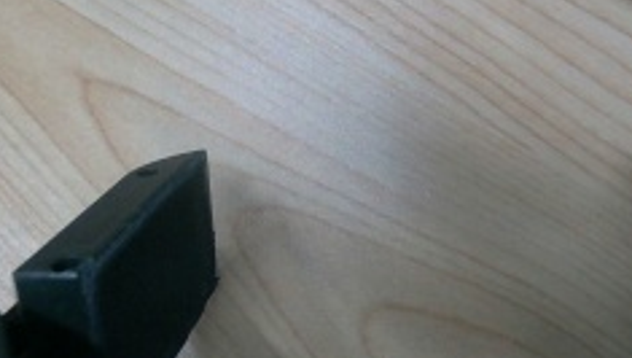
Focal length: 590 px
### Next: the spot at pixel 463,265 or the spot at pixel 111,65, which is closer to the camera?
spot at pixel 463,265

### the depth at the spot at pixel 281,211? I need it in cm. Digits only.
10.9

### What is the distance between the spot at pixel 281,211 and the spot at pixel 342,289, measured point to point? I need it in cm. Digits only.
1.9

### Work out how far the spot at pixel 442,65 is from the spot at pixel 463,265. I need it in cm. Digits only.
4.3

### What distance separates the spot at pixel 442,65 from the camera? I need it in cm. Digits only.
11.9

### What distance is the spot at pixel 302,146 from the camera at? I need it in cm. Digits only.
11.4

